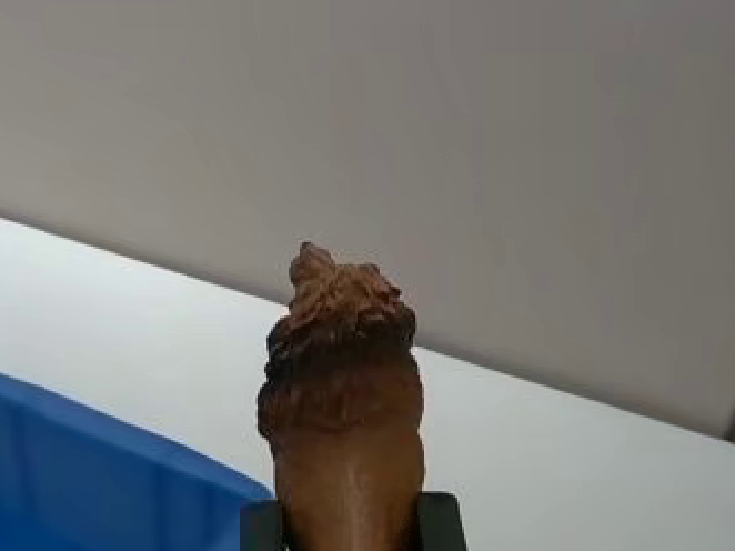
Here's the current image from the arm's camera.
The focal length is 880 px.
**I want the one farther from the camera, the surface at (456, 329) or the surface at (636, 525).**
surface at (456, 329)

**Please report the distance between the lens and the surface at (358, 136). Measure in centimetres. Leave out the unit.**
52.7

**What's the range from the camera to the surface at (522, 332) in centimetres? Leave out the unit.**
53.8

**Depth to the surface at (314, 145), please. Measure in centimetres. Leave out the unit.**
54.0

**Please report the distance between the lens and the surface at (49, 281). Measure in centimetres. Leave out the unit.**
57.9

**For this image, determine the depth of the surface at (325, 294). Measure in centimetres. Leave out the unit.**
16.5

